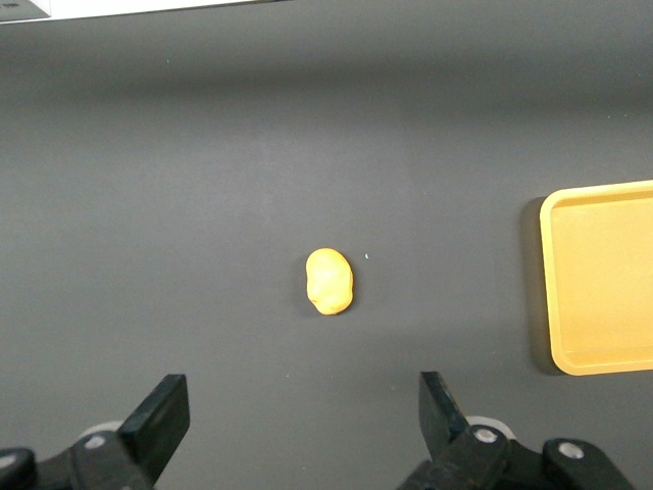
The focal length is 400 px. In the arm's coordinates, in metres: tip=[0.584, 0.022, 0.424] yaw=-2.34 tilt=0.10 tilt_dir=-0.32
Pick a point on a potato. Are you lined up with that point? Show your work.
Potato: at (329, 281)
Where the gripper would land: (336, 295)
Offset right in the picture ≈ -0.010 m
Offset up in the picture ≈ 0.020 m
Picture right, in the arm's axes = (cos(yaw), sin(yaw)) = (cos(-2.34), sin(-2.34)) = (-0.696, -0.718)
Picture up, in the arm's axes = (-sin(yaw), cos(yaw)) = (0.718, -0.696)
Move = offset right * picture right + offset up * picture up = -0.010 * (-0.696, -0.718) + 0.020 * (0.718, -0.696) = (0.021, -0.007) m
New position = tip + move = (0.584, 0.022) + (0.021, -0.007) = (0.605, 0.015) m
Distance to move = sqrt(0.021^2 + (-0.007)^2) = 0.022 m
Lined up (within 0.02 m)? 0.022 >= 0.02, so no
